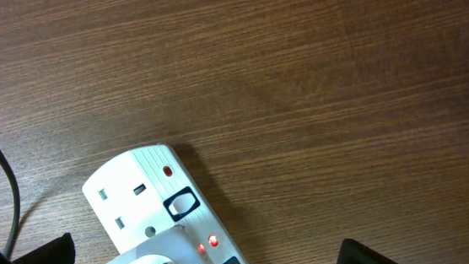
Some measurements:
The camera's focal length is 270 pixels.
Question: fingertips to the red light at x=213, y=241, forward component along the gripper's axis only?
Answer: Roughly 2.5 inches ahead of the tips.

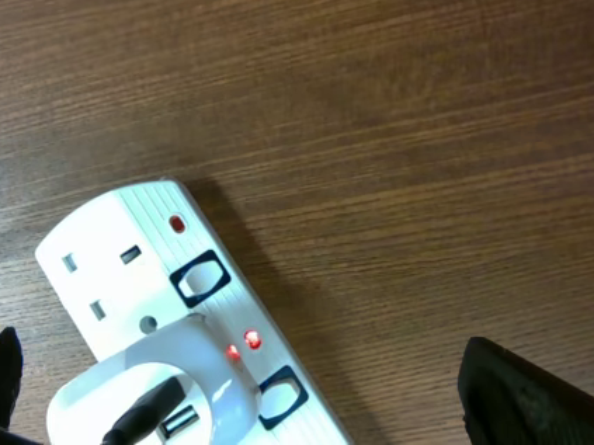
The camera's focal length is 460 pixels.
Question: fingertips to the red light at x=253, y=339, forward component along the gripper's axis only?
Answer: Roughly 2.5 inches ahead of the tips.

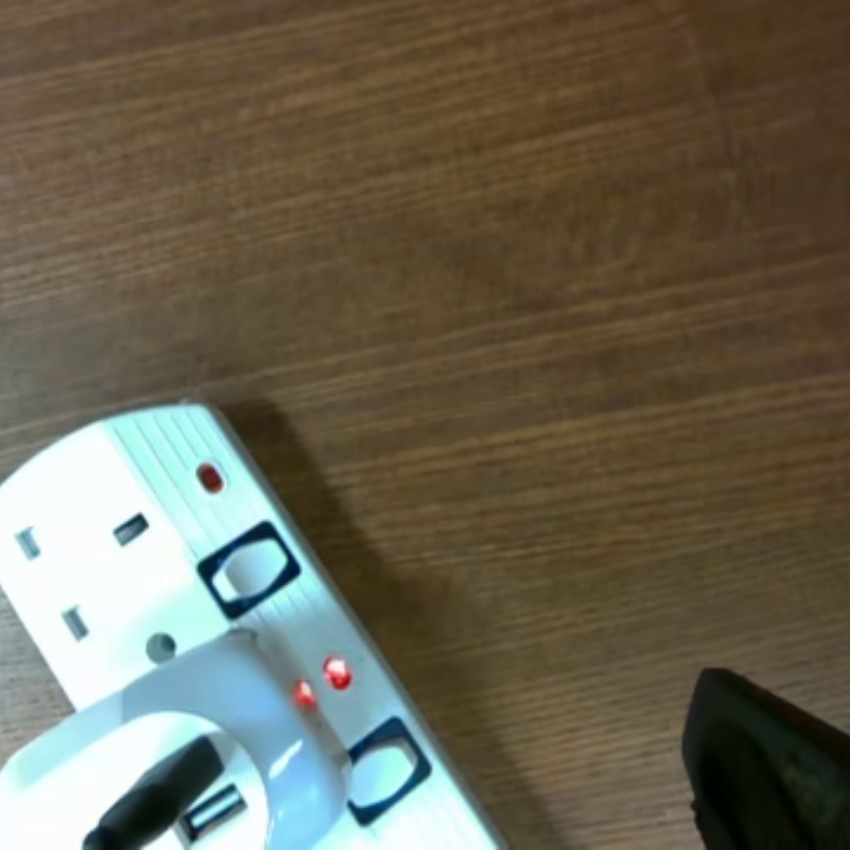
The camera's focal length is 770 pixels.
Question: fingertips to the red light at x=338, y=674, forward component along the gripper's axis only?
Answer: Roughly 2.5 inches ahead of the tips.

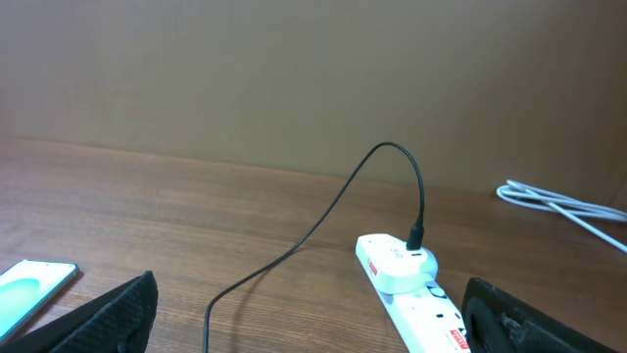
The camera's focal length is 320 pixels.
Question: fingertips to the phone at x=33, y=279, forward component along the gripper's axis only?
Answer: Roughly 6.9 inches ahead of the tips.

